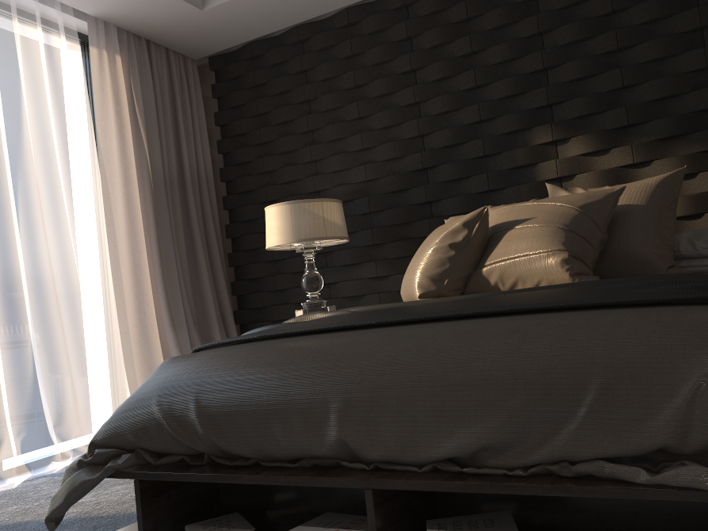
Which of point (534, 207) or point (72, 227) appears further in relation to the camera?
point (72, 227)

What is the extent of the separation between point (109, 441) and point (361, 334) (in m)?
0.87

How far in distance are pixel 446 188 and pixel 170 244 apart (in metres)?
1.78

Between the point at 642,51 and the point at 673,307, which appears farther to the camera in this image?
the point at 642,51

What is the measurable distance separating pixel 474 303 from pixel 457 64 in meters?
2.30

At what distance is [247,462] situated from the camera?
6.39ft

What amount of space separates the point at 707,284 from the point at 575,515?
0.65 m

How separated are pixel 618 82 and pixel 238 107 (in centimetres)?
262

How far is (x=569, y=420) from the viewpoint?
142 centimetres

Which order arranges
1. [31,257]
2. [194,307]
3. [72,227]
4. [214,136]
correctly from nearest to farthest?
[31,257] → [72,227] → [194,307] → [214,136]

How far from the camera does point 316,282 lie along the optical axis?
12.8ft

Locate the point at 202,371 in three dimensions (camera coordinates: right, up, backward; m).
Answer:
(-0.44, -0.31, -2.12)

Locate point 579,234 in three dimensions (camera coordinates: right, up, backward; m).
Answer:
(0.87, 0.12, -2.61)

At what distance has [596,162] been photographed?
11.6 feet

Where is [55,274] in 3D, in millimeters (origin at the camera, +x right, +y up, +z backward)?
(-1557, -45, -3845)

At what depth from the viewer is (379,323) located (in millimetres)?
1984

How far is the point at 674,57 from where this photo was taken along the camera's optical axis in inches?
129

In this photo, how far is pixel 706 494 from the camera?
123cm

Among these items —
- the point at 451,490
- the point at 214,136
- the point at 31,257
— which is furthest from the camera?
the point at 214,136

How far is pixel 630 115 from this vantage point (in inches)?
133

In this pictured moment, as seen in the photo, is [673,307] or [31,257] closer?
[673,307]

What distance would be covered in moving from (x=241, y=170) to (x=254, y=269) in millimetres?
694

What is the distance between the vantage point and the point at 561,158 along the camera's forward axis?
11.8ft
